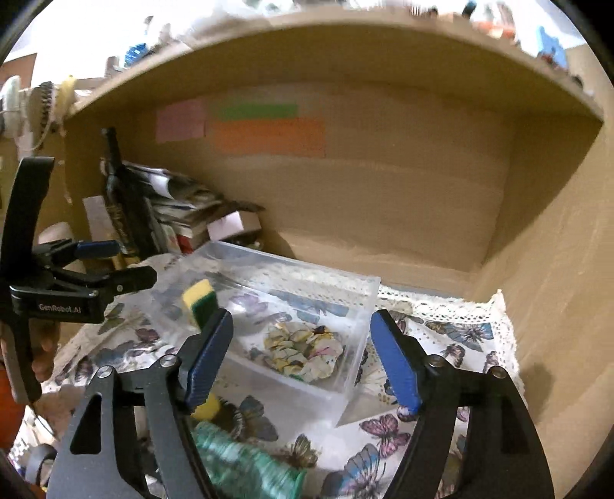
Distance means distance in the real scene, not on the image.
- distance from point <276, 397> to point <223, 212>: 29.9 centimetres
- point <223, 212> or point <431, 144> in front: point <431, 144>
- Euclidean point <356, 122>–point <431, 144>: 12.1 centimetres
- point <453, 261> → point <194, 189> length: 50.6 centimetres
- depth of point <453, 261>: 36.6 centimetres
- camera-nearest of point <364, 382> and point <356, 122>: point <364, 382>
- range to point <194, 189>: 41.8 centimetres
